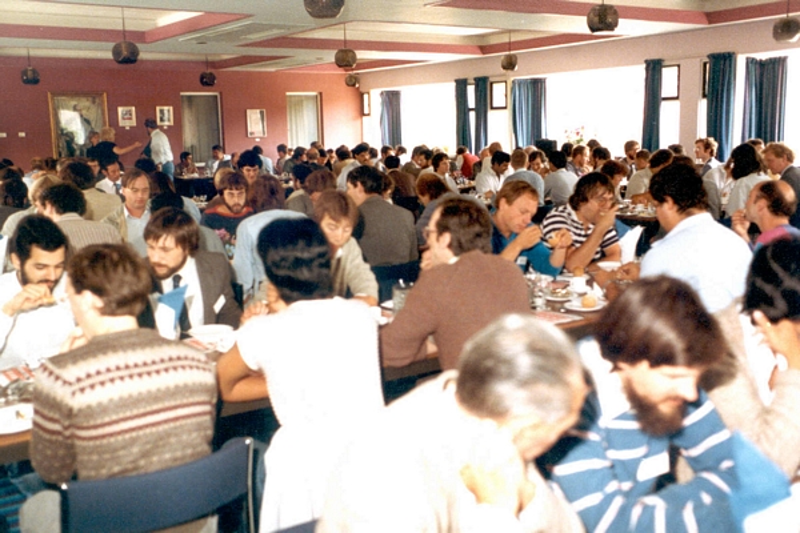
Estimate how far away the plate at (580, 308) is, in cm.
342.3
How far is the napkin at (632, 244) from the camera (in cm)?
430.5
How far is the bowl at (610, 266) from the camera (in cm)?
417.6
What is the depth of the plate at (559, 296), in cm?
355.7
